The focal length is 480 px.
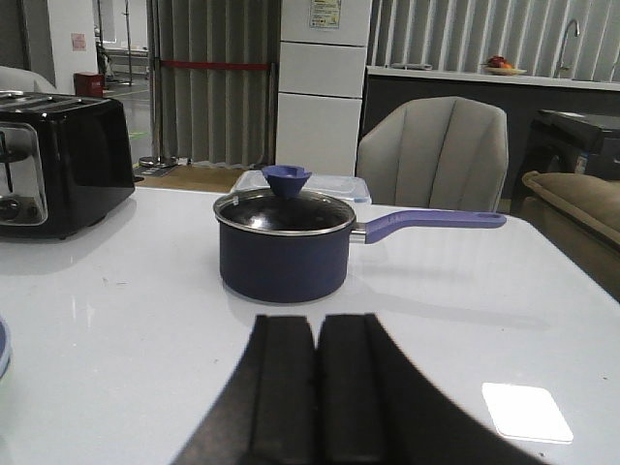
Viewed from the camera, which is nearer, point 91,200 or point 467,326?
point 467,326

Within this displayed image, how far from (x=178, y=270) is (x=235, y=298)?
4.12 inches

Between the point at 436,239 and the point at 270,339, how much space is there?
71.8cm

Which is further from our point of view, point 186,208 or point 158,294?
point 186,208

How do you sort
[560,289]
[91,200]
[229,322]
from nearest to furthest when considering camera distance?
1. [229,322]
2. [560,289]
3. [91,200]

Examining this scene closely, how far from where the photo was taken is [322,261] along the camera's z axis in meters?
0.541

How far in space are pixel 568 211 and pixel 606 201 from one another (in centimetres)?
12.9

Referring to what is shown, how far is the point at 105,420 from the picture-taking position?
0.365m

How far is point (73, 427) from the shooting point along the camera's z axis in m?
0.357

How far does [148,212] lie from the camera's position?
2.636 feet

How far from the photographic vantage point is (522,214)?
6.134ft

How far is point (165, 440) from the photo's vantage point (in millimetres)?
351

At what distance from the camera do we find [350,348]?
10.0cm

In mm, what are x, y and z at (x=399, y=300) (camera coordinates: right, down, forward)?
(112, 96, 579)

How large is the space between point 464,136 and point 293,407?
63.07 inches

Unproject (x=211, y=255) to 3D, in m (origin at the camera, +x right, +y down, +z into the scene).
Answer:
(-0.133, 0.047, 0.664)

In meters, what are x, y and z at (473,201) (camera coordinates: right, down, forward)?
(0.542, -0.066, 1.559)

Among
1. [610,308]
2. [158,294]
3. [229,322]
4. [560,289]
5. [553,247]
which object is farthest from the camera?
[553,247]

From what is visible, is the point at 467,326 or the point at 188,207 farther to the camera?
the point at 188,207

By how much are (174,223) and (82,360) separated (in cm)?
35.9

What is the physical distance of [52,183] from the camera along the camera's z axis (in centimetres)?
62.9

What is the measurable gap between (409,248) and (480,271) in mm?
111

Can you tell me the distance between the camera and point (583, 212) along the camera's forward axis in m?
1.458
